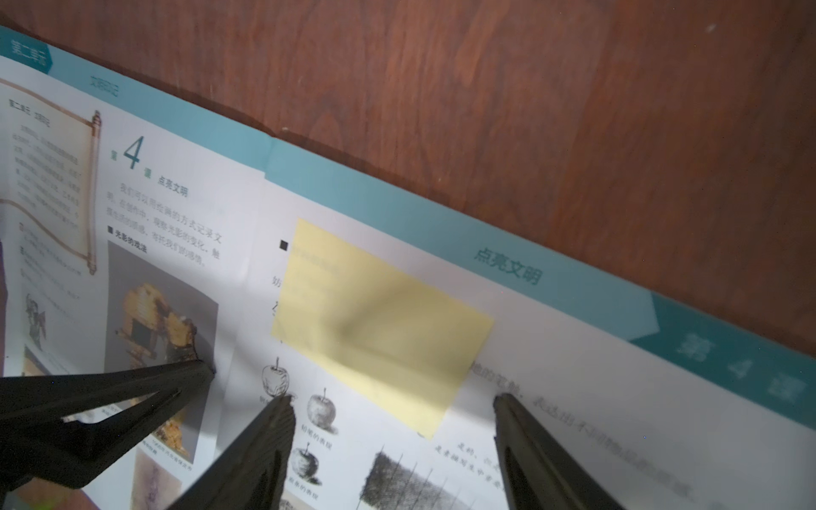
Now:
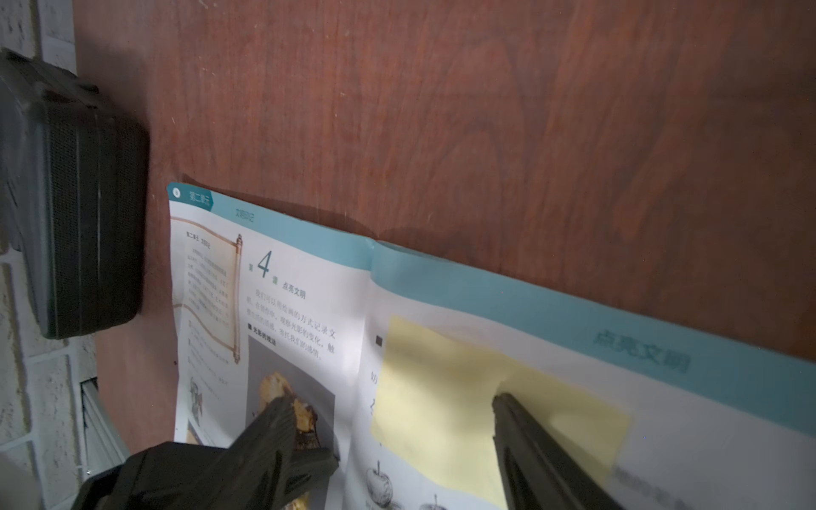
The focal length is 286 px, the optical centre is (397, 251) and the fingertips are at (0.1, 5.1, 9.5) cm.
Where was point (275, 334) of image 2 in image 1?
[146, 239]
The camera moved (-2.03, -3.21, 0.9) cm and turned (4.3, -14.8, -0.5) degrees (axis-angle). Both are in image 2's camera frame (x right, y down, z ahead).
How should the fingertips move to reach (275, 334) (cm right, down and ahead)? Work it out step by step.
Match in image 1: (146, 239)
Lens distortion: small, but non-square pixels can throw off triangulation
Depth ≈ 16.4 cm
Right of the camera ≈ -7.0 cm
Down from the camera ≈ 4.4 cm
From the fingertips = (right, down, depth) - fingertips = (-7.0, 4.4, 16.4) - (0.1, 5.1, 9.5) = (-7.1, -0.7, 6.9) cm
Between the fingers? no
